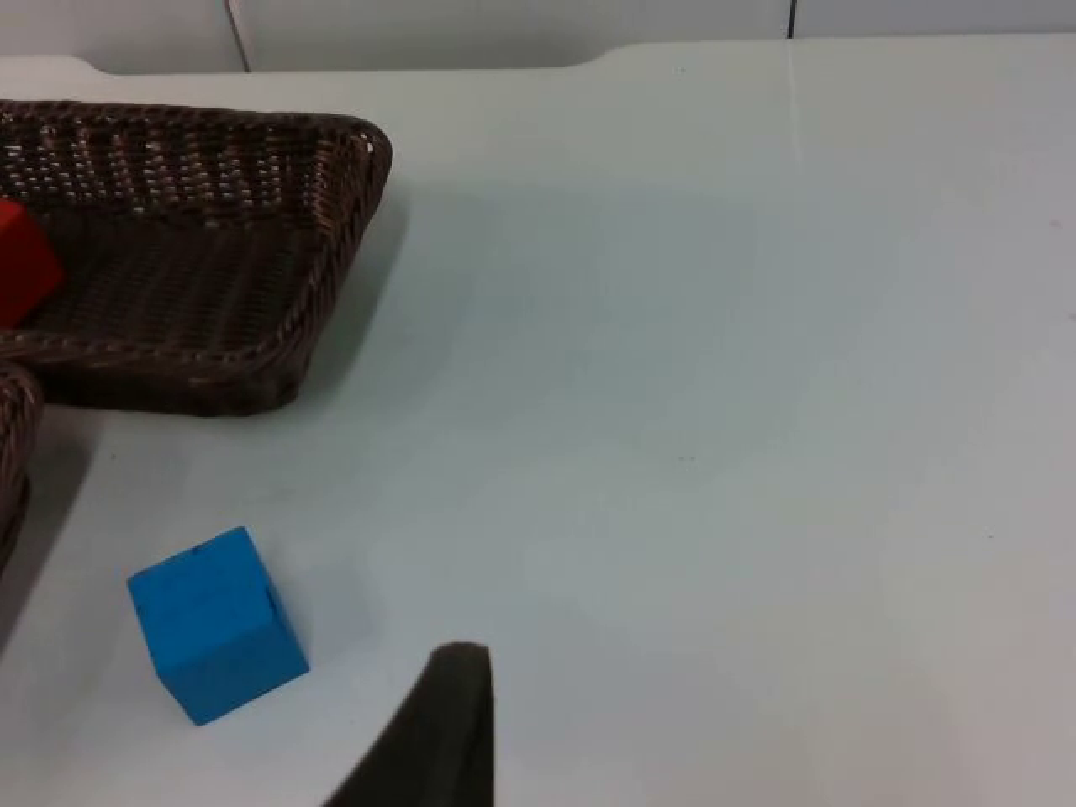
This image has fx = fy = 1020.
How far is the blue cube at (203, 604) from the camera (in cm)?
41.8
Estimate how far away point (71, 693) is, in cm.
43.2
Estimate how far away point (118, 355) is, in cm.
46.5
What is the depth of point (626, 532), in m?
0.460
